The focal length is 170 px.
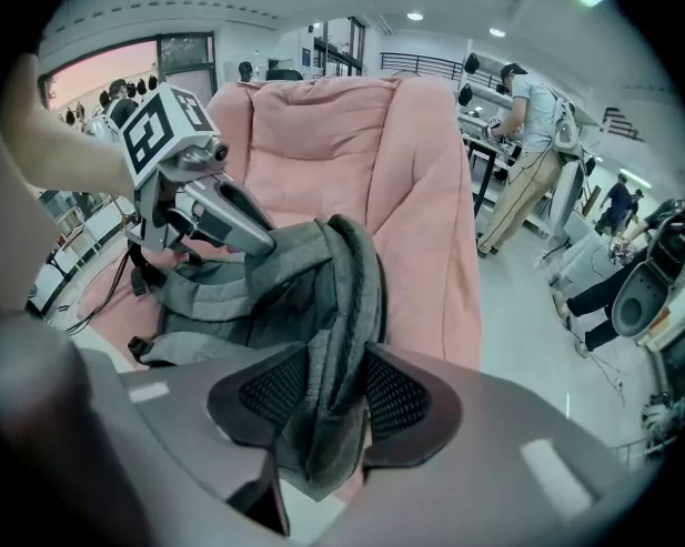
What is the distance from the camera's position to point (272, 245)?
0.157m

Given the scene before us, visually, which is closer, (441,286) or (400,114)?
(441,286)

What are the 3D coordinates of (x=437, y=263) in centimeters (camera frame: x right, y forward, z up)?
(11.5, 18.6, 1.1)

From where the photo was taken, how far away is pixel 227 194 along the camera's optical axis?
0.158 m

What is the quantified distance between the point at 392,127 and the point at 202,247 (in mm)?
510

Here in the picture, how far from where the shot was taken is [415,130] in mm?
229

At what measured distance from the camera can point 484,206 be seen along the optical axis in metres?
1.799

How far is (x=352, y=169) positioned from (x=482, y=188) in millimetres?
1474

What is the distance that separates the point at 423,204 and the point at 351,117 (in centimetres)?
28.3

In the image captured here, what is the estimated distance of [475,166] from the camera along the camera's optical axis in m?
2.334

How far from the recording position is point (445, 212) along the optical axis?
198mm

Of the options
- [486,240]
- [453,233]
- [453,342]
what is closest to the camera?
[453,342]

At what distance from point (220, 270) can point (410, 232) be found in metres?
0.346

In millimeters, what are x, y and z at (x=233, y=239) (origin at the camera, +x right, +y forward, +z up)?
(-102, 138, 31)

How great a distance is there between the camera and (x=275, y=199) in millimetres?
391

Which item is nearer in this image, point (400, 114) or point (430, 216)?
point (430, 216)

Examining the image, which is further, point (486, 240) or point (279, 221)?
point (486, 240)

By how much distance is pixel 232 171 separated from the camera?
345mm

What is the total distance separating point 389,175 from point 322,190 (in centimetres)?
16.3

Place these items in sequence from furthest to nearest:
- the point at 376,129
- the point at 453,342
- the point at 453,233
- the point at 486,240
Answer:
the point at 486,240, the point at 376,129, the point at 453,233, the point at 453,342

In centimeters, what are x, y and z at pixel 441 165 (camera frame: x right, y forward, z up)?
(15.2, 20.5, 16.1)

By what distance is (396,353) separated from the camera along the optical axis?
0.275 ft

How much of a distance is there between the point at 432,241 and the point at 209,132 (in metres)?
0.283
